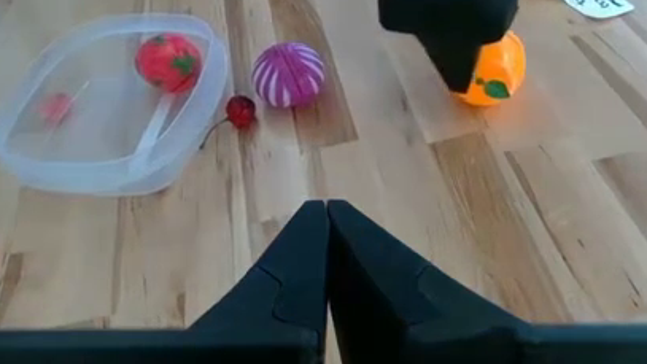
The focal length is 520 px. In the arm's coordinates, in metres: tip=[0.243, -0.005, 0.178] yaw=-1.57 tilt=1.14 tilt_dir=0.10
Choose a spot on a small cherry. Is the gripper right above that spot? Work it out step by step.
Small cherry: at (239, 112)
Where the gripper would land: below the image
Gap right in the image ≈ -0.082 m
Gap up in the image ≈ 0.228 m
Image right, in the arm's axes = (cos(yaw), sin(yaw)) = (cos(-1.57), sin(-1.57)) = (0.001, -1.000)
Image up, in the arm's axes = (-sin(yaw), cos(yaw)) = (1.000, 0.001)
Move = gap right × image right + gap up × image up = -0.082 × (0.001, -1.000) + 0.228 × (1.000, 0.001) = (0.228, 0.082) m
Target = tip + move = (0.243, -0.005) + (0.228, 0.082) = (0.471, 0.077) m
Distance to move = √(0.228² + 0.082²) = 0.242 m
Lined up (within 0.02 m)? 0.242 ≥ 0.02, so no
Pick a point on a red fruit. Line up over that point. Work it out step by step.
Red fruit: at (167, 59)
Where the gripper would land: below the image
Gap right in the image ≈ -0.138 m
Gap up in the image ≈ 0.274 m
Image right, in the arm's axes = (cos(yaw), sin(yaw)) = (cos(-1.57), sin(-1.57)) = (0.001, -1.000)
Image up, in the arm's axes = (-sin(yaw), cos(yaw)) = (1.000, 0.001)
Move = gap right × image right + gap up × image up = -0.138 × (0.001, -1.000) + 0.274 × (1.000, 0.001) = (0.274, 0.138) m
Target = tip + move = (0.243, -0.005) + (0.274, 0.138) = (0.517, 0.133) m
Distance to move = √(0.274² + 0.138²) = 0.307 m
Lined up before the move (within 0.02 m)? 0.307 ≥ 0.02, so no
